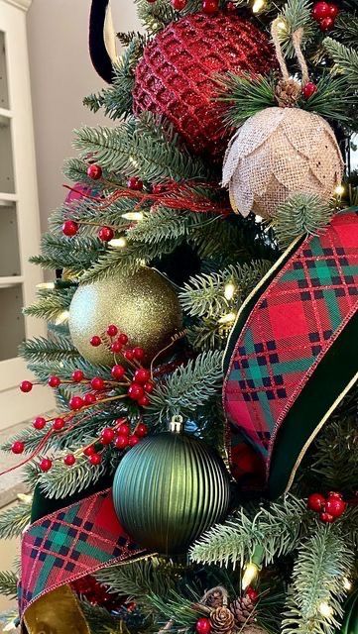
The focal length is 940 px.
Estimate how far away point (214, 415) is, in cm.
87.7
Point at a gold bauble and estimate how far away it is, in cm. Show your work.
Position in the image: (126, 312)
Opposite edges: (69, 325), (179, 302)
Span in pixels = sqrt((179 - 69)^2 + (325 - 302)^2) = 112 px
Physical span: about 10.3 cm
Distance from the camera = focal length * physical span / span in pixels = 940 * 10.3 / 112 = 86.4 cm
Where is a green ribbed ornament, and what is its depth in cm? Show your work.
Position in the image: (170, 490)
Opposite edges: (148, 548), (191, 436)
Span in pixels = sqrt((191 - 148)^2 + (548 - 436)^2) = 120 px
Physical span: about 9.5 cm
Distance from the camera = focal length * physical span / span in pixels = 940 * 9.5 / 120 = 74.4 cm
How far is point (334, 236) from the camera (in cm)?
72.7
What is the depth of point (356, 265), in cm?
71.7
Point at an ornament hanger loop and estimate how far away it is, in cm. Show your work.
Position in the image: (297, 50)
Opposite edges: (277, 18), (303, 86)
Span in pixels = sqrt((303 - 277)^2 + (86 - 18)^2) = 73 px
Physical span: about 6.0 cm
Distance from the camera = focal length * physical span / span in pixels = 940 * 6.0 / 73 = 77.3 cm
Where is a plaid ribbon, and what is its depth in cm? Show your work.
Position in the image: (71, 546)
Opposite edges: (19, 584), (116, 516)
Span in pixels = sqrt((116 - 19)^2 + (584 - 516)^2) = 118 px
Physical span: about 10.2 cm
Distance from the camera = focal length * physical span / span in pixels = 940 * 10.2 / 118 = 81.3 cm
